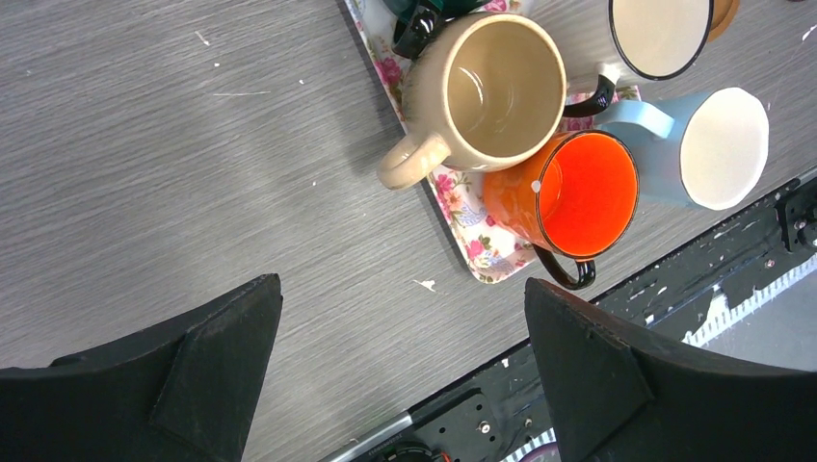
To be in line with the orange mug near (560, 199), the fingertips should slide 5.3 inches to the right.
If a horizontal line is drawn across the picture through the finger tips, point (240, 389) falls below it.
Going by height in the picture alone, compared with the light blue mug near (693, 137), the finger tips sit lower.
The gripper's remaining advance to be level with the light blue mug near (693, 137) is 5.6 inches.
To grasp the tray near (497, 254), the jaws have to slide right.
